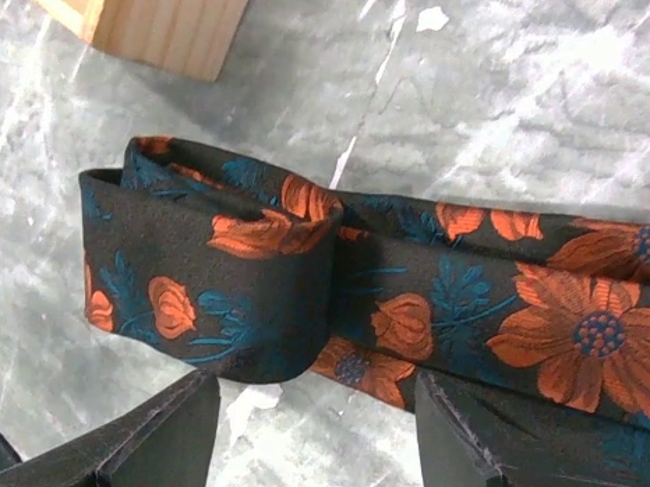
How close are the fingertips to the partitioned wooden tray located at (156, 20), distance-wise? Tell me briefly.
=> Roughly 11.6 centimetres.
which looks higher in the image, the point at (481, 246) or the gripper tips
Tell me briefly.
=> In the image, the point at (481, 246) appears higher than the gripper tips.
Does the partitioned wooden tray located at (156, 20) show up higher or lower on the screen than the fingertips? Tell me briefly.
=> The partitioned wooden tray located at (156, 20) is higher in the photo.
